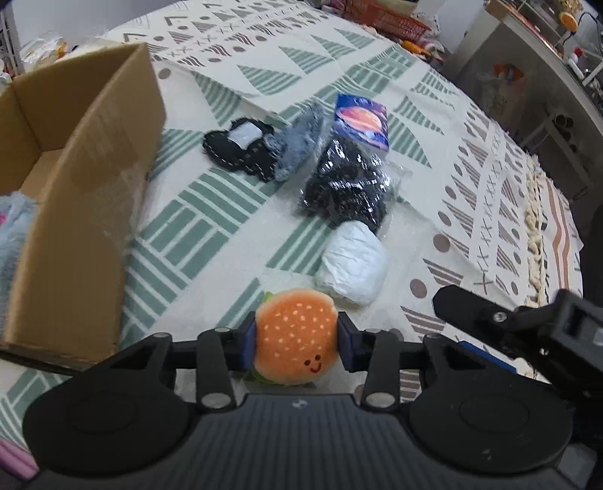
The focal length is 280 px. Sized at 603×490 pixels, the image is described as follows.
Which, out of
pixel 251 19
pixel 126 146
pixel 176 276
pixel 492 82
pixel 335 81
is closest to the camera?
pixel 126 146

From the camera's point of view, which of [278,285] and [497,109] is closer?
[278,285]

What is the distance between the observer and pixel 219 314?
0.162m

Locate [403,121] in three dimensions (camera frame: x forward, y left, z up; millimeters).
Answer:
(286, -122, 151)

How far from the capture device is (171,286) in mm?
162

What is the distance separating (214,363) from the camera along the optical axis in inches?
3.00

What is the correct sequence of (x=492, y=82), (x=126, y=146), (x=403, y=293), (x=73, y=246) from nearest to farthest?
(x=73, y=246) < (x=126, y=146) < (x=403, y=293) < (x=492, y=82)

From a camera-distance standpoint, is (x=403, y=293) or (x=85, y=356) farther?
(x=403, y=293)

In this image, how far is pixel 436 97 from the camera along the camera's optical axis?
346mm

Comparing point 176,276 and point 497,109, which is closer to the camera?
point 176,276

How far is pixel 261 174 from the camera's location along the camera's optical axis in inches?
8.14

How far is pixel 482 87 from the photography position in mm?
607

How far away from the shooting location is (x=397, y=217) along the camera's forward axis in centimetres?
21.4

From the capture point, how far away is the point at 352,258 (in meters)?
0.166

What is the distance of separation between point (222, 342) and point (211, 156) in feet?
0.534

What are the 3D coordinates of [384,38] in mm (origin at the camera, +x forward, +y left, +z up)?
(420, -171, 425)

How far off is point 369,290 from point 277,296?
0.204 ft

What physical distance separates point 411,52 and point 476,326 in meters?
0.603

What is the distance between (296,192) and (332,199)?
0.031m

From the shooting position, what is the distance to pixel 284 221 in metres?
0.200

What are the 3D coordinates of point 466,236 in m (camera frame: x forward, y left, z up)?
(0.245, -0.167, 0.015)

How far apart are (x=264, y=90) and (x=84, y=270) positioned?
0.837ft

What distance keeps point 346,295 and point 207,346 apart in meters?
0.096
